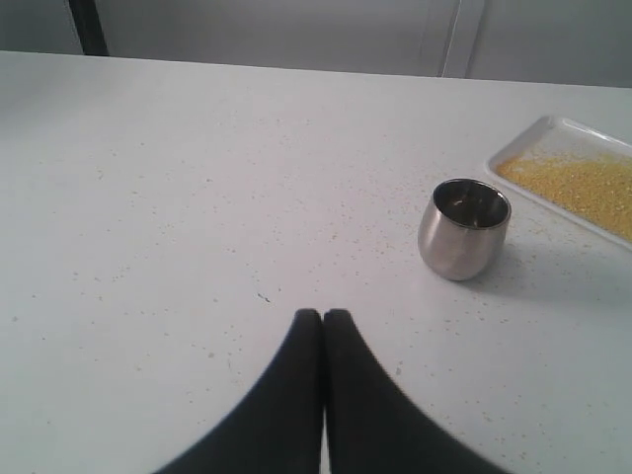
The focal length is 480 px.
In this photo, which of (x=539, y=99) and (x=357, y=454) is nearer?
(x=357, y=454)

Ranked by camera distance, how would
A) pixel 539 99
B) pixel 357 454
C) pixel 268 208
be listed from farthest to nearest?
pixel 539 99 → pixel 268 208 → pixel 357 454

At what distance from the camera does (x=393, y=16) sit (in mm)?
1142

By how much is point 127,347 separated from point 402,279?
245 millimetres

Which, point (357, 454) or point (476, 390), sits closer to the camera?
point (357, 454)

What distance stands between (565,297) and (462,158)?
221 millimetres

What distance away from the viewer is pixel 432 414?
1.190 feet

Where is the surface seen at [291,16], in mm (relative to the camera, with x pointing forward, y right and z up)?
(1134, -53, 461)

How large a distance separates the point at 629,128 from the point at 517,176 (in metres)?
0.231

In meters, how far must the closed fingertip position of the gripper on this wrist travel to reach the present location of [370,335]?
0.303

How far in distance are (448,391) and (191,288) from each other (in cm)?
23.4

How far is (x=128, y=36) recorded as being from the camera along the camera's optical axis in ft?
3.827

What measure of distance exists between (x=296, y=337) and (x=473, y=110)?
670 mm

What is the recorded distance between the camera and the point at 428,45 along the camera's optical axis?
119.8cm

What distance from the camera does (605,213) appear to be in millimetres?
539

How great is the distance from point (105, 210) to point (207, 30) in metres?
0.781

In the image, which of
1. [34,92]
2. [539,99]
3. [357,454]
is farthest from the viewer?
[539,99]

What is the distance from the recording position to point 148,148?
592 mm

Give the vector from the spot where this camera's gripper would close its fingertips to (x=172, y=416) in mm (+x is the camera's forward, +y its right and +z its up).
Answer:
(233, -104, -113)

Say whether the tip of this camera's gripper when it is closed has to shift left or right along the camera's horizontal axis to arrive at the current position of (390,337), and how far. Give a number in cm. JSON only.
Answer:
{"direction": "right", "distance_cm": 6.2}

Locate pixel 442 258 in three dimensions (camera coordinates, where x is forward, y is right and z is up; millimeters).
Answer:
(436, 115, -39)

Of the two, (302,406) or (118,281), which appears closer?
(302,406)

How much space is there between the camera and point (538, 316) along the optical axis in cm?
43.4

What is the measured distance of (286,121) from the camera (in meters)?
0.655

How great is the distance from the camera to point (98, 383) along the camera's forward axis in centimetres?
36.8

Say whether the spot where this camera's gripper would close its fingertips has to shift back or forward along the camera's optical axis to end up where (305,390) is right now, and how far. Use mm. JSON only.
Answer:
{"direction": "back", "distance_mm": 39}

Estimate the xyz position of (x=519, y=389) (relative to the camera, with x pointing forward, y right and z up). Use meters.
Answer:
(0.381, 0.159, -0.136)
